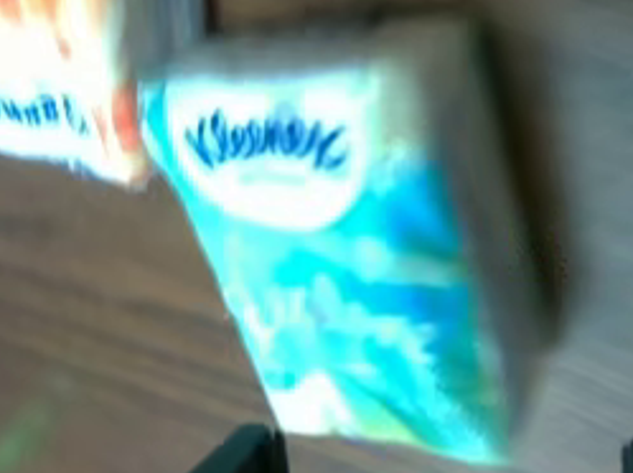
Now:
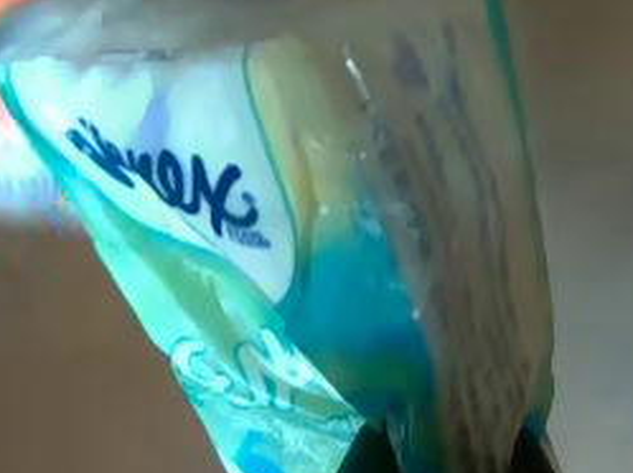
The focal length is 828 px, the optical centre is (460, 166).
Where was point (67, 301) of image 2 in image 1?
[109, 255]
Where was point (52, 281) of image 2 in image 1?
[86, 227]
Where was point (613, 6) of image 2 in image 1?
out of view
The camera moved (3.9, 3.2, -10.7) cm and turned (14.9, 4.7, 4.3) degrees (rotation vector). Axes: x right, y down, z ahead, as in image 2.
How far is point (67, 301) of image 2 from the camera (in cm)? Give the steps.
Match in image 1: (109, 255)
Lens distortion: small
Without the rotation = (109, 255) rotated by (-14.9, -4.7, -4.3) degrees = (14, 526)
Disparity in y = 526 − 301 = 225 px
Pixels from centre = 526 − 166 = 360 px
Depth = (focal length × move down − pixels from centre × move ahead) ÷ disparity = (828 × 3.2 − 360 × (-10.7)) ÷ 225 = (2649.6 − (-3852)) ÷ 225 = 6501.6 ÷ 225 = 28.9 cm
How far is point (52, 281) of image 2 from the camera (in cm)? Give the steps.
Match in image 1: (86, 227)
Lens distortion: small
Without the rotation = (86, 227) rotated by (-14.9, -4.7, -4.3) degrees = (-11, 495)
Disparity in y = 495 − 281 = 214 px
Pixels from centre = 495 − 166 = 329 px
Depth = (focal length × move down − pixels from centre × move ahead) ÷ disparity = (828 × 3.2 − 329 × (-10.7)) ÷ 214 = (2649.6 − (-3520.3)) ÷ 214 = 6169.9 ÷ 214 = 28.8 cm
